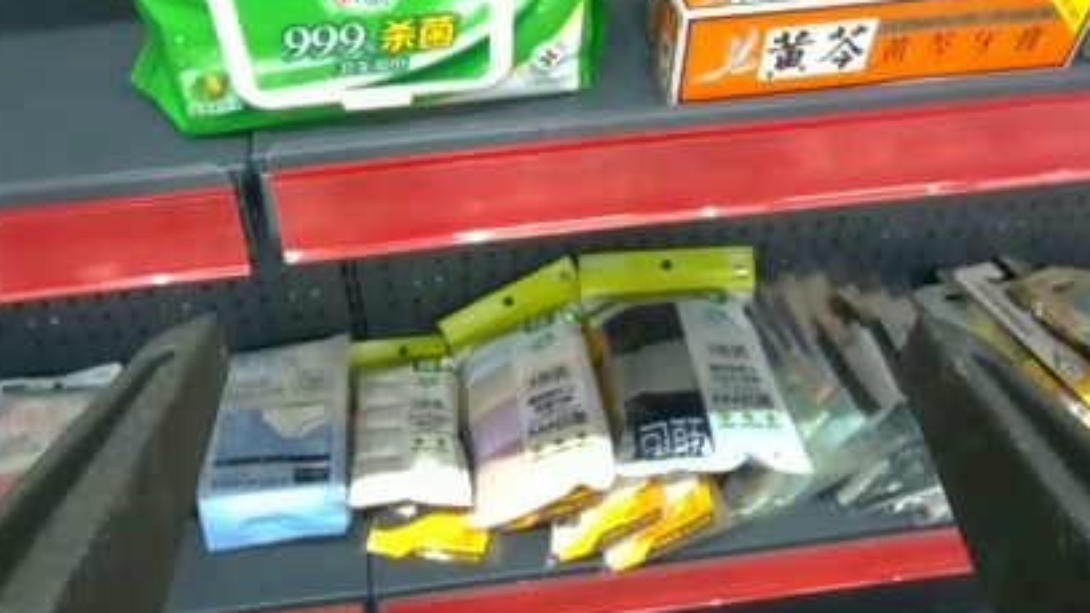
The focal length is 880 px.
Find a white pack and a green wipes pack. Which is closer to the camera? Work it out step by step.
White pack: pixel (408, 456), depth ≈ 70.9 cm
Green wipes pack: pixel (330, 4), depth ≈ 33.2 cm
Comparison: 33.2 < 70.9
Answer: green wipes pack
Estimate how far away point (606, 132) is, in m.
0.375
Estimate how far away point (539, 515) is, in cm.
68.5
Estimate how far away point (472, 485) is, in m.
0.705
